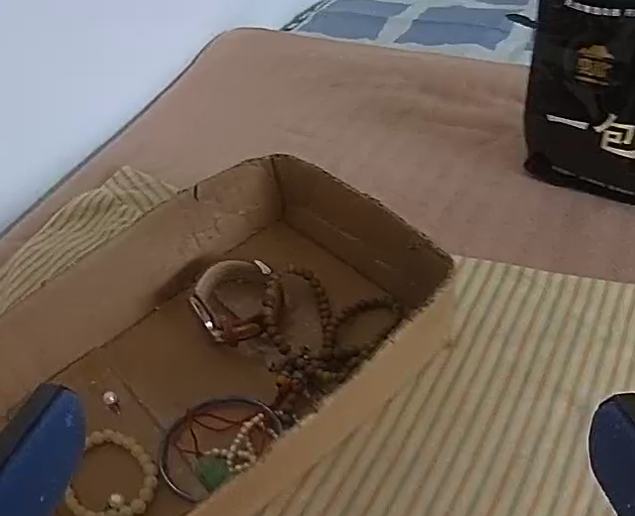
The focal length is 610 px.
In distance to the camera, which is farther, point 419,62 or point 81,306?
point 419,62

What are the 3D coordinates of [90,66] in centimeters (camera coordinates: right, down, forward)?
(-22.1, -18.2, 54.2)

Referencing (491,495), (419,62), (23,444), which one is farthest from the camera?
(419,62)

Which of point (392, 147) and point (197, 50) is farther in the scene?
point (197, 50)

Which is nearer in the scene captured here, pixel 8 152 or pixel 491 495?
pixel 491 495

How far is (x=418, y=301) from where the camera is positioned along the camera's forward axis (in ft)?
1.17

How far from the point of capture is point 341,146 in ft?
1.68

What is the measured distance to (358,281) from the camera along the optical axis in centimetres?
38.9

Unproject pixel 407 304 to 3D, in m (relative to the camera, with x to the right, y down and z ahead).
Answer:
(0.054, 0.028, 0.366)

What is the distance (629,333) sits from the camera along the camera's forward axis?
0.33 m

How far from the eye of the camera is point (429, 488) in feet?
0.94

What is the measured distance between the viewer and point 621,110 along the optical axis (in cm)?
37.6

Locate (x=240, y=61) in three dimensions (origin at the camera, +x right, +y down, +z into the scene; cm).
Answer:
(-8.4, -21.2, 63.3)

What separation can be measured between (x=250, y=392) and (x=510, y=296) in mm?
168

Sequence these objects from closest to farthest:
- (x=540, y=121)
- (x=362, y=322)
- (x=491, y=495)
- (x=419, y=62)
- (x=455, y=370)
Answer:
(x=491, y=495)
(x=455, y=370)
(x=362, y=322)
(x=540, y=121)
(x=419, y=62)

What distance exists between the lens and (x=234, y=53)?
64.3 centimetres

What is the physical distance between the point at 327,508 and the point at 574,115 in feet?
1.00

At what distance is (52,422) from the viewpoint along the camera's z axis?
3.83 inches

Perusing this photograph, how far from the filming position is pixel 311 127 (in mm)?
536

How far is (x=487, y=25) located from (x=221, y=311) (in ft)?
1.60

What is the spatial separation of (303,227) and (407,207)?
0.263ft

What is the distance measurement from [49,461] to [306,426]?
17.9 cm

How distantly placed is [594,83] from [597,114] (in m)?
0.02
